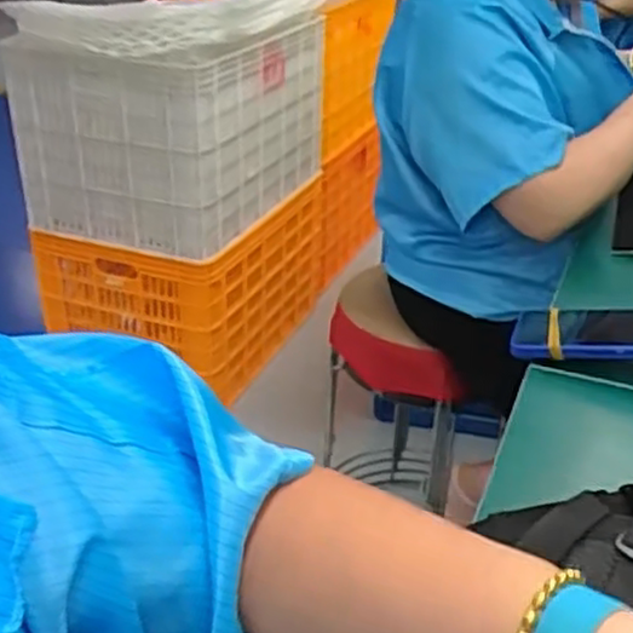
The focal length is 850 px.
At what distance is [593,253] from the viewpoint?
3.342ft

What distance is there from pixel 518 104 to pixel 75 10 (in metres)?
0.929

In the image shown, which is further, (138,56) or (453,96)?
(138,56)

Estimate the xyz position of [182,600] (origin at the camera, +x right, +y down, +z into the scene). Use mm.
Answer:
(-56, 120, 363)

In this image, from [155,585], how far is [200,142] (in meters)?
1.326

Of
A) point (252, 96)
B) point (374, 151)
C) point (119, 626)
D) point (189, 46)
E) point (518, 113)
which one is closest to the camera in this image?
point (119, 626)

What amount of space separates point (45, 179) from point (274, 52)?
53.2 centimetres

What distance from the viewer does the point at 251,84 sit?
168.7cm

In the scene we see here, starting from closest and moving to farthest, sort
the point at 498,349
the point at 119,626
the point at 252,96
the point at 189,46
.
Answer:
the point at 119,626 < the point at 498,349 < the point at 189,46 < the point at 252,96

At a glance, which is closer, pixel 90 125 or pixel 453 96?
pixel 453 96

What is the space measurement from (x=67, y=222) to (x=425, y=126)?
3.232 ft

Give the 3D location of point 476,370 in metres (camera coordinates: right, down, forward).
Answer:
(0.230, 0.078, 1.214)

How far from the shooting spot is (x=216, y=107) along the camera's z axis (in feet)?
5.230

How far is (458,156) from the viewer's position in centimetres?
100.9

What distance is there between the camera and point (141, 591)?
1.142ft

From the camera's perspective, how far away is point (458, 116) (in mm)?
1001

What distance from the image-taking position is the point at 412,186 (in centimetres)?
110.9

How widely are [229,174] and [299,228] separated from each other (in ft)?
1.288

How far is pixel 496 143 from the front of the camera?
0.975 meters

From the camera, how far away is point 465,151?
39.41 inches

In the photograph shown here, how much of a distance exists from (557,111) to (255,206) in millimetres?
981

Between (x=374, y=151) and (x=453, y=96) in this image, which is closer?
(x=453, y=96)

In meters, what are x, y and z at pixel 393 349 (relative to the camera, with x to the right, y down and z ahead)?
(0.117, 0.049, 1.273)
